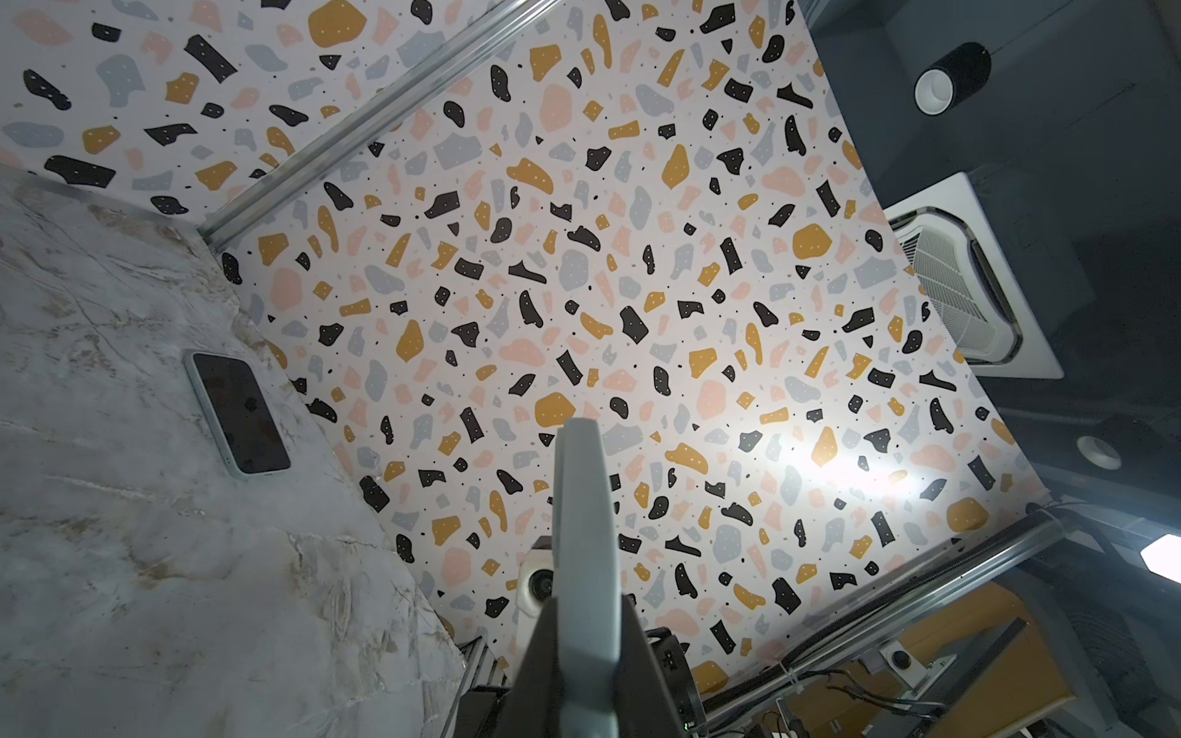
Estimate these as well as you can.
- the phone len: 15.1 centimetres.
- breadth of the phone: 6.9 centimetres.
